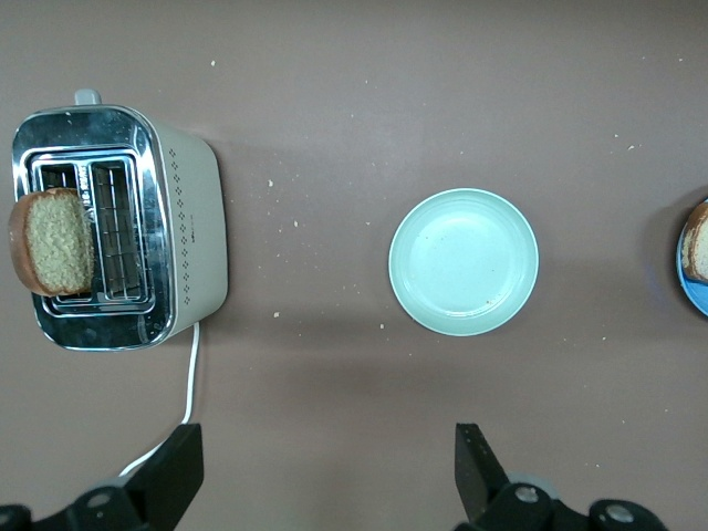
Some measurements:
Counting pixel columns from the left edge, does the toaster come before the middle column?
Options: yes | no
yes

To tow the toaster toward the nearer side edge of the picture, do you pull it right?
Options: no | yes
no

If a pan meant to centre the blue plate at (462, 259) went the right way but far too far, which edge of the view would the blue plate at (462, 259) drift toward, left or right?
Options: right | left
left

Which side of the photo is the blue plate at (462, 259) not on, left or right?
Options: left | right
left

